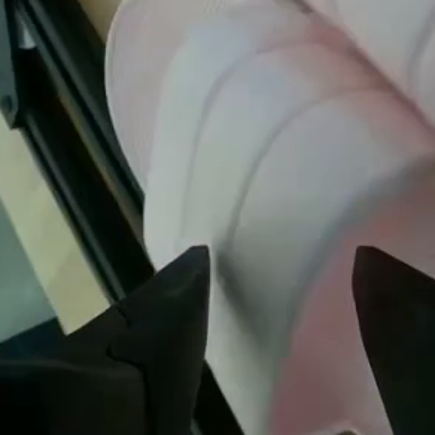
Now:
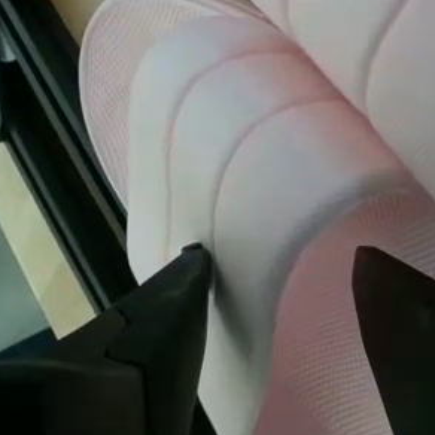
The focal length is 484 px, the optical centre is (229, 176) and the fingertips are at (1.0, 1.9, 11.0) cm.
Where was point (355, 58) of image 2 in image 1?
[403, 50]
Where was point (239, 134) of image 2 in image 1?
[276, 125]
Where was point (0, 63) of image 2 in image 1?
[19, 50]
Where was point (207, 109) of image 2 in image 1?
[243, 98]
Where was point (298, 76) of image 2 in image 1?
[342, 67]
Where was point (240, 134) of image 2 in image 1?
[277, 125]
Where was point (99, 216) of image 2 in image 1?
[113, 205]
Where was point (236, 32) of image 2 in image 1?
[274, 22]
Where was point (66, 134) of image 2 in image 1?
[85, 123]
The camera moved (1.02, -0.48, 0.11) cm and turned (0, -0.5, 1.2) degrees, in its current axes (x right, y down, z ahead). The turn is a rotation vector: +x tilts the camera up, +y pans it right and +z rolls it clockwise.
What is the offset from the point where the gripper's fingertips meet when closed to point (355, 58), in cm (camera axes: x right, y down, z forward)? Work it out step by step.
Match in image 1: (403, 50)
Lens distortion: small
With the camera's turn undone = (403, 50) rotated by (0, 0.5, -1.2) degrees = (405, 46)
Parallax in x = 405 - 355 = 50 px
Pixels from centre = 405 - 229 = 176 px
Depth = (focal length * move right - pixels from centre * move ahead) / parallax = (484 * 1.02 - 176 * 0.11) / 50 = (493.68 - 19.36) / 50 = 474.32 / 50 = 9.5 cm
Right of the camera = (x - centre x) * depth / focal length = (355 - 229) * 9.5 / 484 = 2.5 cm
Down from the camera = (y - centre y) * depth / focal length = (58 - 176) * 9.5 / 484 = -2.3 cm
Offset = (right, down, depth) - fingertips = (2.5, -2.3, 9.5) - (1.0, 1.9, 11.0) = (1.5, -4.2, -1.5) cm
Between the fingers? no
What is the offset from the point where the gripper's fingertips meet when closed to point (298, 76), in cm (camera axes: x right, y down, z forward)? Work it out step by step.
Match in image 1: (342, 67)
Lens distortion: small
With the camera's turn undone = (342, 67) rotated by (0, 0.5, -1.2) degrees = (344, 64)
Parallax in x = 344 - 298 = 46 px
Pixels from centre = 344 - 229 = 115 px
Depth = (focal length * move right - pixels from centre * move ahead) / parallax = (484 * 1.02 - 115 * 0.11) / 46 = (493.68 - 12.65) / 46 = 481.03 / 46 = 10.5 cm
Right of the camera = (x - centre x) * depth / focal length = (298 - 229) * 10.5 / 484 = 1.5 cm
Down from the camera = (y - centre y) * depth / focal length = (76 - 176) * 10.5 / 484 = -2.2 cm
Offset = (right, down, depth) - fingertips = (1.5, -2.2, 10.5) - (1.0, 1.9, 11.0) = (0.5, -4.1, -0.5) cm
Between the fingers? no
